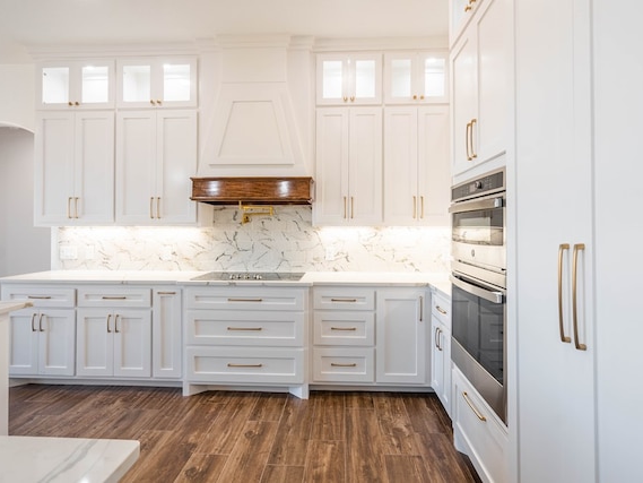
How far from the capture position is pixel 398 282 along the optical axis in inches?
115

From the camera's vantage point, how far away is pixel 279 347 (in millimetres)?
2846

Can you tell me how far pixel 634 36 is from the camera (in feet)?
2.60

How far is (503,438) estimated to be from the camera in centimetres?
149

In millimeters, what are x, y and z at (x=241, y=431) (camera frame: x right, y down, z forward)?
(-513, 1216, 2370)

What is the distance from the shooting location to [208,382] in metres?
2.87

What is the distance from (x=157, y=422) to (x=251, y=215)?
6.01 ft

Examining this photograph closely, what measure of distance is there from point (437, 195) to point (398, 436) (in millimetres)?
1871

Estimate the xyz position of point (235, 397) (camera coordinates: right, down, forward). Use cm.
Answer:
(-67, 121, 287)

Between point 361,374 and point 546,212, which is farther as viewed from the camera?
point 361,374

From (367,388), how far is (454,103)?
2179 millimetres

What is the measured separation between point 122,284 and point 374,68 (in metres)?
2.77

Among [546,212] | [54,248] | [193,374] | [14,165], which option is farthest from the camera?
[14,165]

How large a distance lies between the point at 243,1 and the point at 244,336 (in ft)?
8.03

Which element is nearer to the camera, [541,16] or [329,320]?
[541,16]

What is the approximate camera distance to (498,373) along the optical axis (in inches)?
60.0

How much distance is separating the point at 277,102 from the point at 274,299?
1.61 m

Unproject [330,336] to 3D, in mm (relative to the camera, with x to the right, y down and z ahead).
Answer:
(73, 754, 2937)

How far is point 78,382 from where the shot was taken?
10.2 ft

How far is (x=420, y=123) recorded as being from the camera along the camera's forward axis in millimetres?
3124

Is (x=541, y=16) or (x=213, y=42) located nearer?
(x=541, y=16)

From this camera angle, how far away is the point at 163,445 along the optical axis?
222cm

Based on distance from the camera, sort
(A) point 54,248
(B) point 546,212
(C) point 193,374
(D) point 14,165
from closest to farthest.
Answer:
(B) point 546,212, (C) point 193,374, (A) point 54,248, (D) point 14,165
